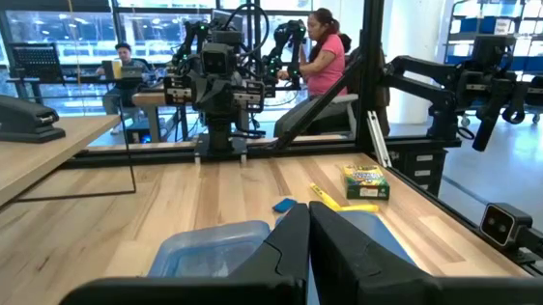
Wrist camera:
1. Estimate how far from the lens the surface at x=467, y=205 is.
237.9 cm
2. What depth would a depth sensor at the camera report for the surface at x=76, y=71?
370.9 cm
3. How much distance lies between the surface at x=467, y=205 and the surface at x=403, y=252, point to point?
247.4 cm
